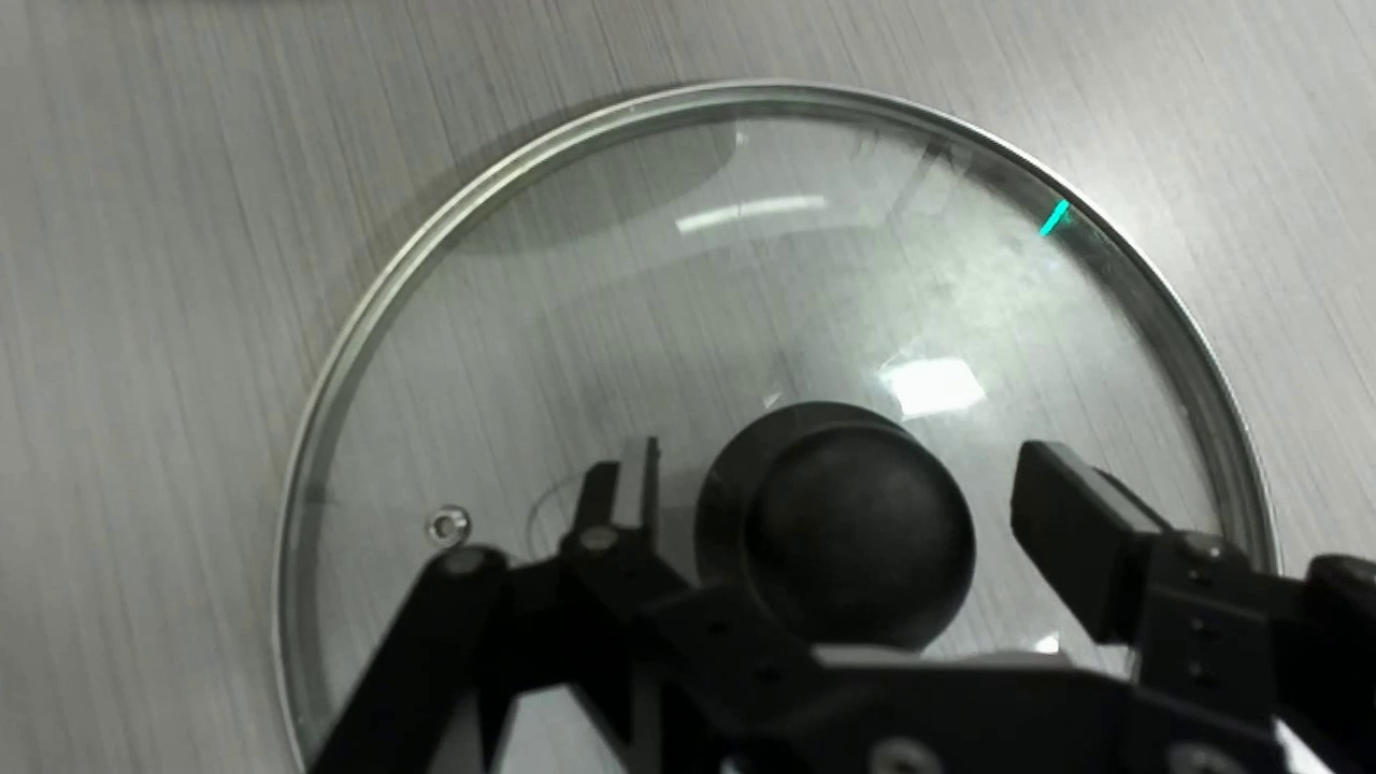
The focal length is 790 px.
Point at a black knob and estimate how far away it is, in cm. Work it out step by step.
Position in the image: (833, 528)
Edge pixels: (718, 456), (964, 596)
Span in pixels = sqrt((964 - 718)**2 + (596 - 456)**2) = 283 px
Real span ~ 5.6 cm
Depth = focal length * real span / span in pixels = 790 * 5.6 / 283 = 15.6 cm
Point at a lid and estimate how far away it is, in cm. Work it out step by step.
Position in the image: (761, 245)
Edge pixels: (298, 444), (1203, 345)
Span in pixels = sqrt((1203 - 298)**2 + (444 - 345)**2) = 910 px
Real span ~ 24.7 cm
Depth = focal length * real span / span in pixels = 790 * 24.7 / 910 = 21.4 cm
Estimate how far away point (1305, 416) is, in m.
0.225
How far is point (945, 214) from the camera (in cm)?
22.8
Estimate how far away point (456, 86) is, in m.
0.226
